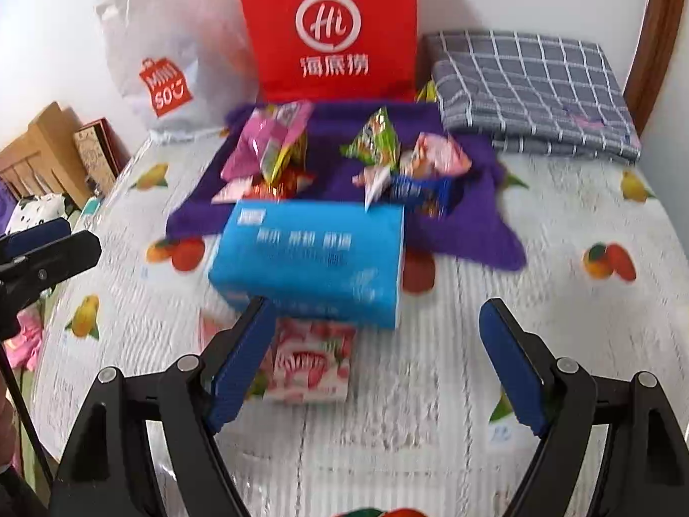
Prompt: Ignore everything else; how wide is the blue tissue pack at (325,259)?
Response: To grasp the blue tissue pack at (325,259), the gripper must open about 9.6 centimetres.

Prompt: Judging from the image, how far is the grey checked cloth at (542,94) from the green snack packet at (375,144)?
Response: The grey checked cloth at (542,94) and the green snack packet at (375,144) are 27.4 centimetres apart.

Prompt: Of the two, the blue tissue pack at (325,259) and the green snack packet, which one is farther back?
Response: Between the blue tissue pack at (325,259) and the green snack packet, the object deeper in the scene is the green snack packet.

